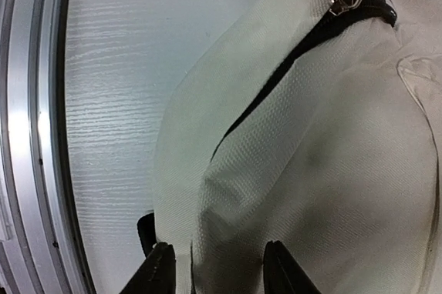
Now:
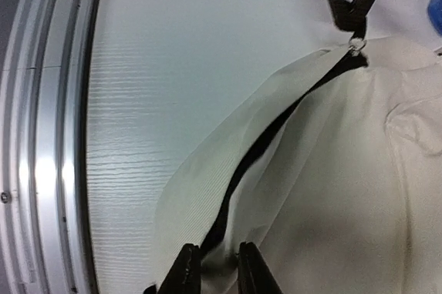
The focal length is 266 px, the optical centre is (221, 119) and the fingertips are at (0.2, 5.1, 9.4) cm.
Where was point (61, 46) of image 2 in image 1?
out of view
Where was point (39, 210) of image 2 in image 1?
[12, 156]
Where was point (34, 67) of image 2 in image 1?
out of view
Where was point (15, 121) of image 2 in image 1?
out of view
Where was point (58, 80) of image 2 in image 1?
[33, 0]
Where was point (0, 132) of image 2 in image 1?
out of view
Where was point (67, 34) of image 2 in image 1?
out of view
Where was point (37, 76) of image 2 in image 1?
out of view
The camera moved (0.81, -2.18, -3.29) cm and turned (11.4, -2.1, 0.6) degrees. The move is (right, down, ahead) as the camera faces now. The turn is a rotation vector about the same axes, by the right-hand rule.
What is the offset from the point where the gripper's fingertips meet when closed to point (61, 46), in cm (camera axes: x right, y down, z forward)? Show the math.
In image 1: out of view, so can't triangulate
Depth ≈ 21.2 cm
Right of the camera ≈ -15.0 cm
Down from the camera ≈ -6.8 cm
Offset = (right, down, depth) − fingertips = (-15.0, -6.8, 21.2) − (0.2, 5.1, 9.4) = (-15.2, -11.9, 11.8) cm
Between the fingers? no
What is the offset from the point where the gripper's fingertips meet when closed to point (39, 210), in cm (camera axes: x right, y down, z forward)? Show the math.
In image 1: (12, 156)
Lens distortion: too large to triangulate
Depth ≈ 18.6 cm
Right of the camera ≈ -16.0 cm
Down from the camera ≈ 8.0 cm
Offset = (right, down, depth) − fingertips = (-16.0, 8.0, 18.6) − (0.2, 5.1, 9.4) = (-16.2, 2.9, 9.2) cm
Between the fingers? no
